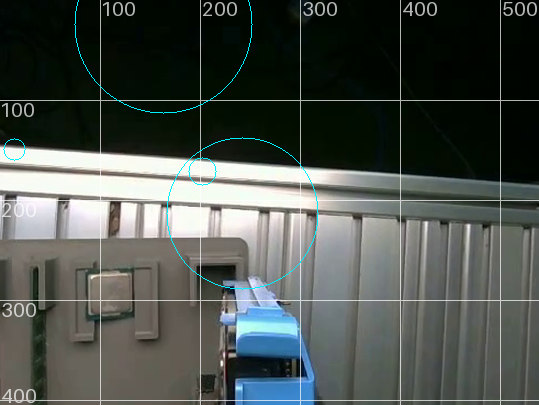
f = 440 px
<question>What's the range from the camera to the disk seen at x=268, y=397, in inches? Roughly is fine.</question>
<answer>4 in.</answer>
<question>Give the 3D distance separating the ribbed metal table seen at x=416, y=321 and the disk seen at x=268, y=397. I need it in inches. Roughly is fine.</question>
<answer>12 in.</answer>
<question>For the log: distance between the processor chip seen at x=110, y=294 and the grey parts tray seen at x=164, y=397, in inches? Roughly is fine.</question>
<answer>4 in.</answer>
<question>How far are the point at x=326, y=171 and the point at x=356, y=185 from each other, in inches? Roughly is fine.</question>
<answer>1 in.</answer>
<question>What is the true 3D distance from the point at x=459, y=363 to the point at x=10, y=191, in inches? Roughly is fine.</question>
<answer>16 in.</answer>
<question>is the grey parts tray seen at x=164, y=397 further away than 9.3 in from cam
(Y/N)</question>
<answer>Y.</answer>
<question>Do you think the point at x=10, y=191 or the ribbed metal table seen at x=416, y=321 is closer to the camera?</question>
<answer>The point at x=10, y=191.</answer>
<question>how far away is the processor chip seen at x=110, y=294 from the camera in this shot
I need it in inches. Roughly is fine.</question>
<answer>12 in.</answer>
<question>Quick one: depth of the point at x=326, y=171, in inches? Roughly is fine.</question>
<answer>14 in.</answer>
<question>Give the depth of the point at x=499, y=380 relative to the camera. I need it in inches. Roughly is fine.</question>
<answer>15 in.</answer>
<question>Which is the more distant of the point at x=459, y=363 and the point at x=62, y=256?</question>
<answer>The point at x=459, y=363.</answer>
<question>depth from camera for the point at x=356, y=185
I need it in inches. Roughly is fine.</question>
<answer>15 in.</answer>
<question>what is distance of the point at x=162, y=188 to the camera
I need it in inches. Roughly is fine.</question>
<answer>13 in.</answer>
